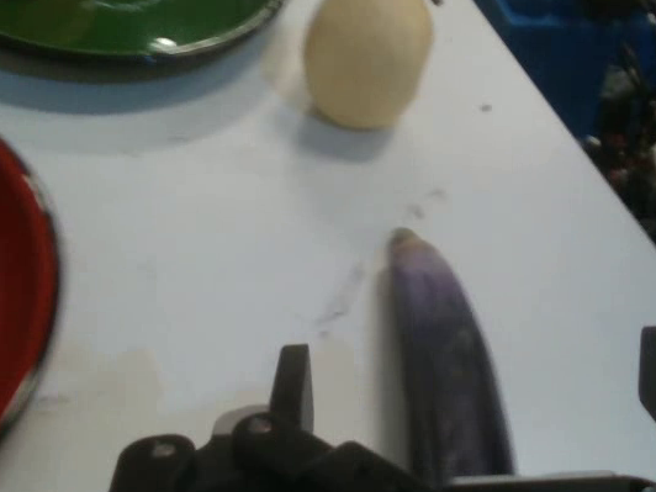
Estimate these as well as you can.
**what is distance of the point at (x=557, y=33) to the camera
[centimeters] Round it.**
100 centimeters

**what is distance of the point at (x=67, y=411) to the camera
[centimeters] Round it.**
29 centimeters

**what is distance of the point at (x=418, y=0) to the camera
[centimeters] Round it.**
38 centimeters

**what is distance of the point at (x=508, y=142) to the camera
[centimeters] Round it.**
44 centimeters

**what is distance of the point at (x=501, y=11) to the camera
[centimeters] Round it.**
100 centimeters

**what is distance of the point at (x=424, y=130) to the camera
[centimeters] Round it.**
43 centimeters

